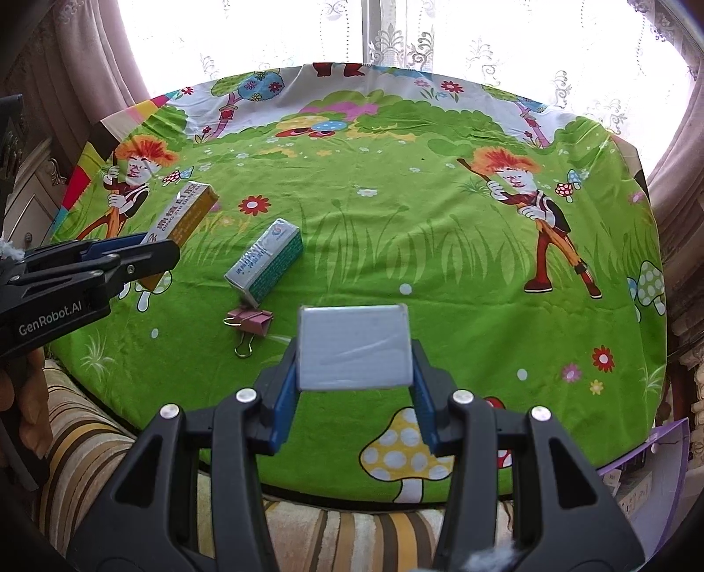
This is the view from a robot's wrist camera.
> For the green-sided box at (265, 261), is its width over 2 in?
No
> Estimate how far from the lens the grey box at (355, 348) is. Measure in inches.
3.9 in or so.
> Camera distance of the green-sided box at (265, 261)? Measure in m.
Approximately 0.199 m.
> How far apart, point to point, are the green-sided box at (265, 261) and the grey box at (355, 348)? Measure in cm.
Just about 12.6 cm.
